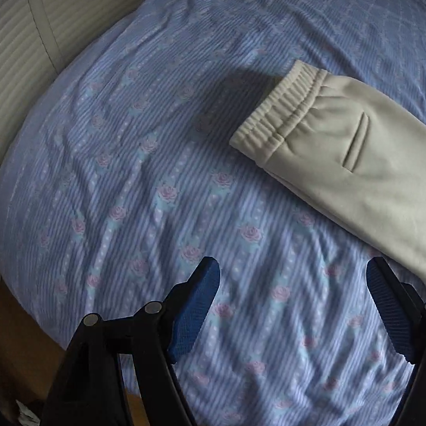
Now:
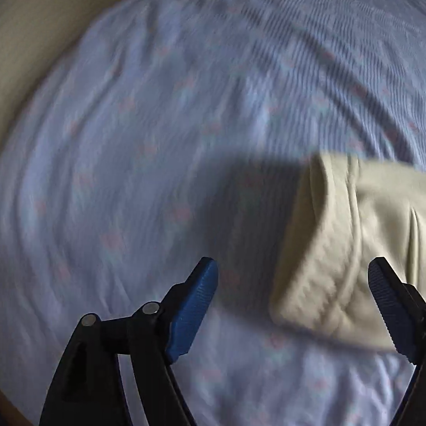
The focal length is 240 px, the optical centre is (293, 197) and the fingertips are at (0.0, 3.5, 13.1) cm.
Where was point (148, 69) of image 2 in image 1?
[185, 24]
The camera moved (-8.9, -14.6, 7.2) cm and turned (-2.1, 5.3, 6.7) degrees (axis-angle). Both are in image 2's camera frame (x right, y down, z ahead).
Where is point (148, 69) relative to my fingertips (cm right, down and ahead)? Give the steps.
Same point in image 1: (185, 24)
Lens distortion: too large to triangulate
Depth by eye ≈ 21.0 cm
Right of the camera ≈ -16.7 cm
Down from the camera ≈ -14.8 cm
From the fingertips = (right, down, depth) - fingertips = (-16.7, -14.8, 21.0) - (0.0, 3.5, 13.1) = (-16.7, -18.3, 7.9) cm
If I closed now, would that point be between the fingertips? no
